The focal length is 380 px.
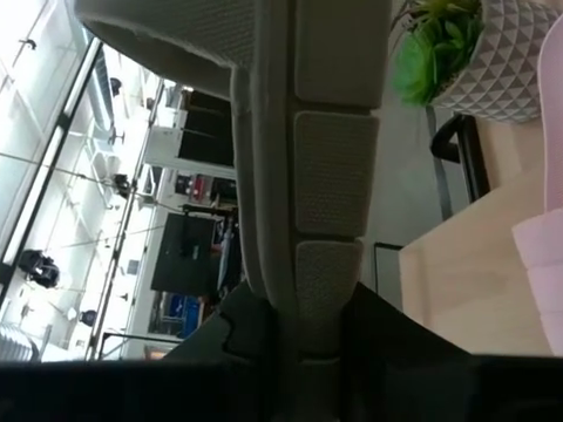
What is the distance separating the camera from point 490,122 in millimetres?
539

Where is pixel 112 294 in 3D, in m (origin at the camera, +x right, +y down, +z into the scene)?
(-1.940, 0.958, 4.219)

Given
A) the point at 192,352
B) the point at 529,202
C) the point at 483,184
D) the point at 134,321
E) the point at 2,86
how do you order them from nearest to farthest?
1. the point at 192,352
2. the point at 529,202
3. the point at 483,184
4. the point at 2,86
5. the point at 134,321

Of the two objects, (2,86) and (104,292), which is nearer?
(2,86)

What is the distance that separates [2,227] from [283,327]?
3.93 metres

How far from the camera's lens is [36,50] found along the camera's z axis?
131.19 inches

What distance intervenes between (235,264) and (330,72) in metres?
2.99

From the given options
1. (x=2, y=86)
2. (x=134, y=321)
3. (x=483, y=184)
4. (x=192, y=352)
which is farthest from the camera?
(x=134, y=321)

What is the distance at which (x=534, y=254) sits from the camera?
190mm

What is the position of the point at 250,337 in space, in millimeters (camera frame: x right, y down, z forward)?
(-5, 22, 65)

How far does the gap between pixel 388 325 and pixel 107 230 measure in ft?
15.65

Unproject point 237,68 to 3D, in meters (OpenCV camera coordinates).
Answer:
(-0.008, -0.026, 0.069)

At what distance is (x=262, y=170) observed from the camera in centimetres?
7.1

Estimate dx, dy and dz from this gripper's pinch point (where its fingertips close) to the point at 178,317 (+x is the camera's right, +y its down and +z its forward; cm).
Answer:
(-118.4, 119.7, 417.2)

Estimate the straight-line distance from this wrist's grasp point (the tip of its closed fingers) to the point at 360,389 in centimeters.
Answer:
4.4

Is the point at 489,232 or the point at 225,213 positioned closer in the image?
the point at 489,232

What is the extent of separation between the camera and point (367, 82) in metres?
0.07

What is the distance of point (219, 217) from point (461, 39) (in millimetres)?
2760

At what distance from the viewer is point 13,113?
3.15m

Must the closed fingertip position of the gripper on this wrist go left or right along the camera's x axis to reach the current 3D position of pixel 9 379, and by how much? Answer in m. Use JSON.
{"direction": "left", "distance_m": 0.029}

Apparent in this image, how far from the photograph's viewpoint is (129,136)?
14.645ft

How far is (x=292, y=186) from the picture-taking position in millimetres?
72

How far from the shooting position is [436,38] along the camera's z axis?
16.78 inches

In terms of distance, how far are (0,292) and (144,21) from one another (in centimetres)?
277.6

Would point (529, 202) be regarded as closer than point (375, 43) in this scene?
No

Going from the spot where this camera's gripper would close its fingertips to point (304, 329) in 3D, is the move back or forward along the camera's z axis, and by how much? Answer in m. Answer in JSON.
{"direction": "back", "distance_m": 0.031}

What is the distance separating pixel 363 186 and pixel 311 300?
25 mm
